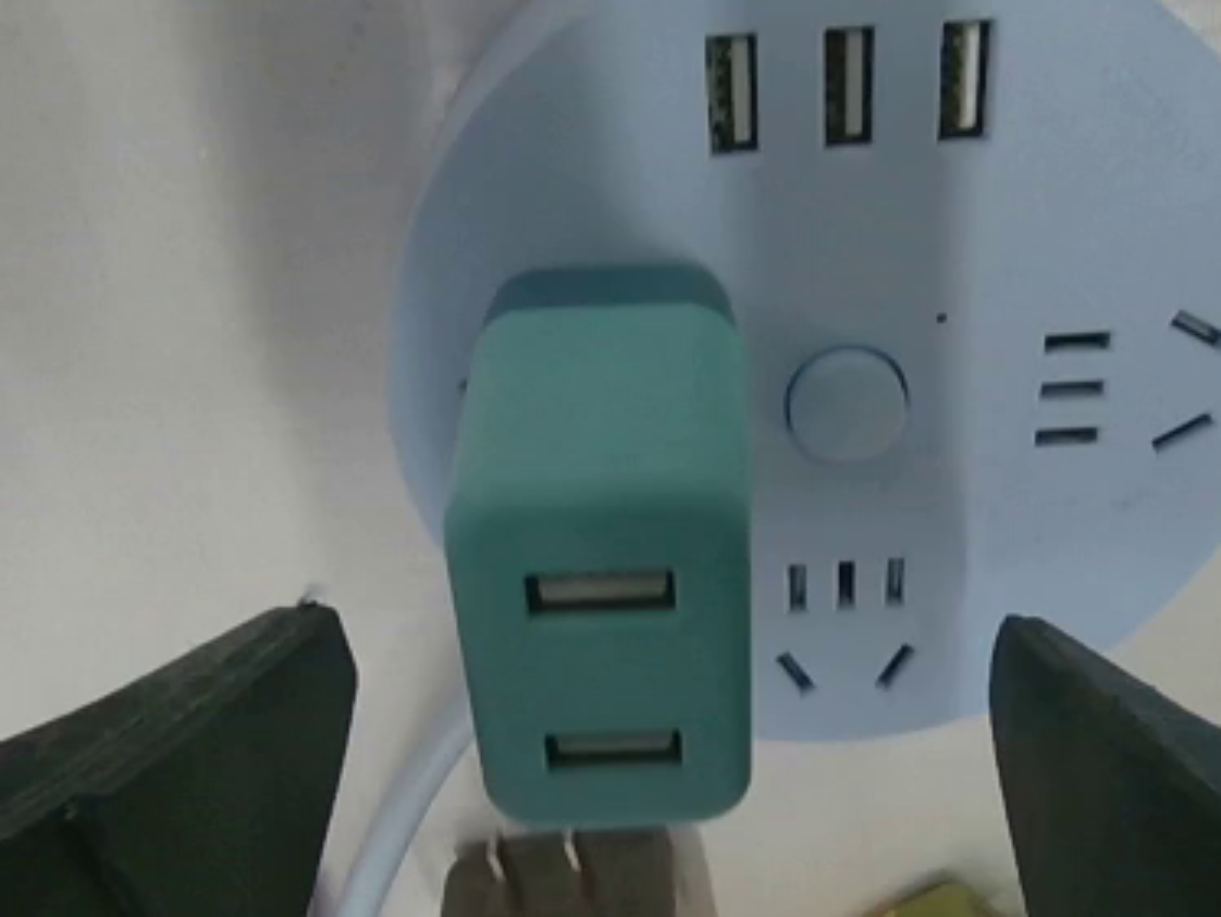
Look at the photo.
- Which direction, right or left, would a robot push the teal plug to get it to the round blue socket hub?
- Right
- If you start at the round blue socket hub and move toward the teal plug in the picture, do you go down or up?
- Down
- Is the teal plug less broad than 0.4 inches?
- Nope
